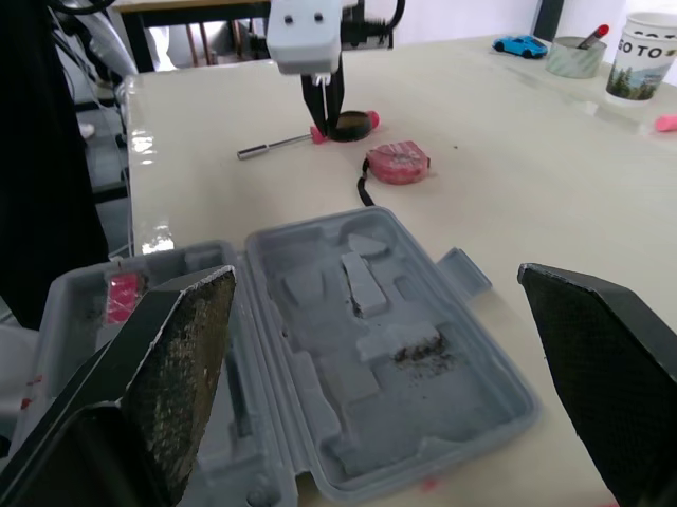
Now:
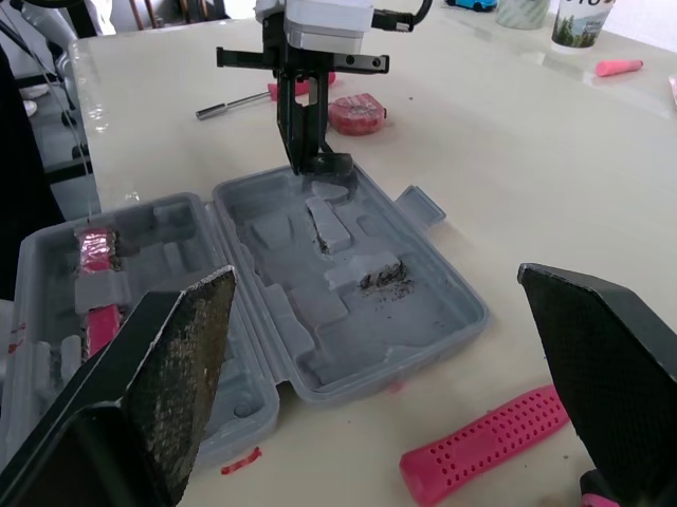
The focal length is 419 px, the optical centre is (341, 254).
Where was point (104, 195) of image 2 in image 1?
[139, 234]
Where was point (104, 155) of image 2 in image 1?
[144, 192]
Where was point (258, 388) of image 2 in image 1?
[276, 476]
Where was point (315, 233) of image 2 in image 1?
[349, 293]
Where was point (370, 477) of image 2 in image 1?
out of view
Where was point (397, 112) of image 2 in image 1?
[441, 162]
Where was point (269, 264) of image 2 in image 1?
[298, 325]
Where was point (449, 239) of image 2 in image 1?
[492, 309]
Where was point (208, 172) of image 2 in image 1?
[244, 216]
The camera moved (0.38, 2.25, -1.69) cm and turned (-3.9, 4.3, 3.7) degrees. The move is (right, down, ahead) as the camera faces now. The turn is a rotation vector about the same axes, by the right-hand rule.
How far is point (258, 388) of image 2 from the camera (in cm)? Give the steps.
Same point in image 1: (276, 476)
Lens distortion: small
Without the rotation = (276, 476) rotated by (3.9, -4.3, -3.7) degrees = (259, 448)
Disparity in y = 448 − 388 = 60 px
Pixels from centre = 448 − 254 = 194 px
Depth = (focal length × move down − pixels from centre × move ahead) / disparity = (419 × 2.25 − 194 × (-1.69)) / 60 = (942.75 − (-327.86)) / 60 = 1270.61 / 60 = 21.2 cm
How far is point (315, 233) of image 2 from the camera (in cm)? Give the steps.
Same point in image 1: (349, 293)
Lens distortion: small
Without the rotation = (349, 293) rotated by (3.9, -4.3, -3.7) degrees = (319, 265)
Disparity in y = 265 − 233 = 32 px
Pixels from centre = 265 − 254 = 11 px
Depth = (focal length × move down − pixels from centre × move ahead) / disparity = (419 × 2.25 − 11 × (-1.69)) / 32 = (942.75 − (-18.59)) / 32 = 961.34 / 32 = 30.0 cm
